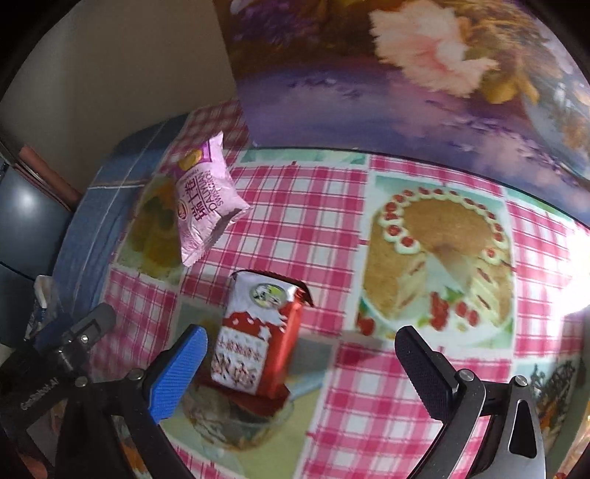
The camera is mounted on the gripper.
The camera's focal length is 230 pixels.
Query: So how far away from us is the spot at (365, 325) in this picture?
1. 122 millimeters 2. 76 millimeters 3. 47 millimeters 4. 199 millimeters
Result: 1
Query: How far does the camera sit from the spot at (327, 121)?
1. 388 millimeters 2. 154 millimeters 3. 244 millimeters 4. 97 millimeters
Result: 2
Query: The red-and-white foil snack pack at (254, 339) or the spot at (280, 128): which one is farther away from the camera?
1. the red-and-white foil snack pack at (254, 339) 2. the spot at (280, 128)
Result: 2
